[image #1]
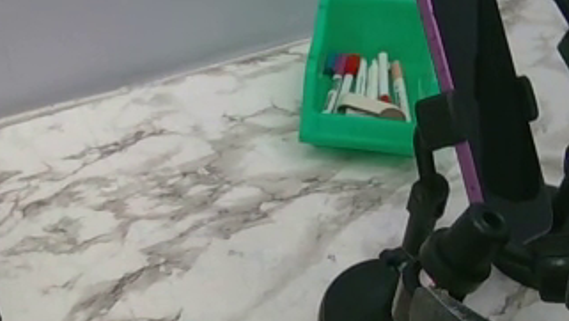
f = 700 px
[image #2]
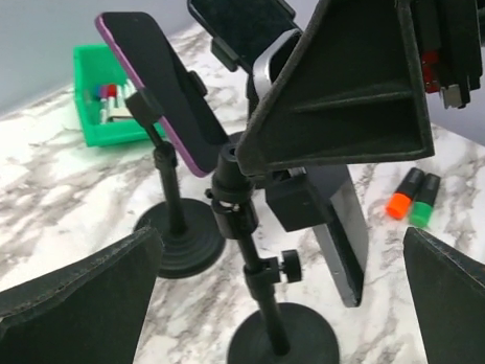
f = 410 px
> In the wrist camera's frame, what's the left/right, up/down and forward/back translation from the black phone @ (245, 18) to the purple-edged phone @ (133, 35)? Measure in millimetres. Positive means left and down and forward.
77, 52, -96
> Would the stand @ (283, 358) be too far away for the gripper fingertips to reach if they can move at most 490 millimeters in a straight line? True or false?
False.
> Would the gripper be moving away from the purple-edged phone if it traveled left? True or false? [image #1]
True.
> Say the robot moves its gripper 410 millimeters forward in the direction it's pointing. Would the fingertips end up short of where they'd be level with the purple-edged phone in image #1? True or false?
False.
